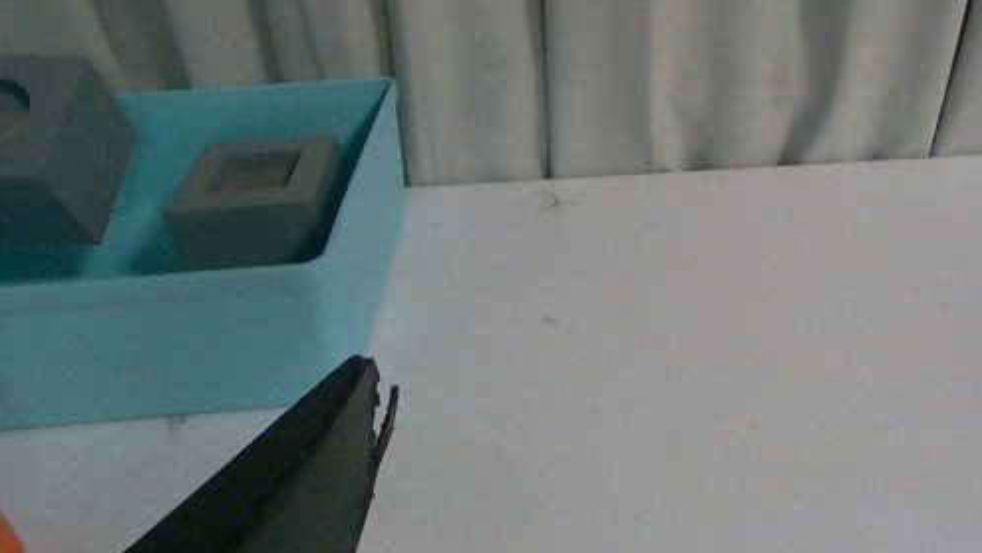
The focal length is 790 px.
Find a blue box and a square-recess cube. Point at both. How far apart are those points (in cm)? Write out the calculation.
Blue box: pixel (193, 355), depth: about 41.8 cm
Square-recess cube: pixel (251, 203), depth: about 47.4 cm
Gap across the image: about 7.9 cm
Depth gap = 47.4 - 41.8 = 5.6 cm
Straight-line distance = sqrt(gap across the image^2 + depth gap^2) = sqrt(7.9^2 + 5.6^2) = 9.7 cm
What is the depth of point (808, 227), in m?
0.591
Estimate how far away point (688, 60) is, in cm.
62.0
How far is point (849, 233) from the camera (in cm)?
58.2
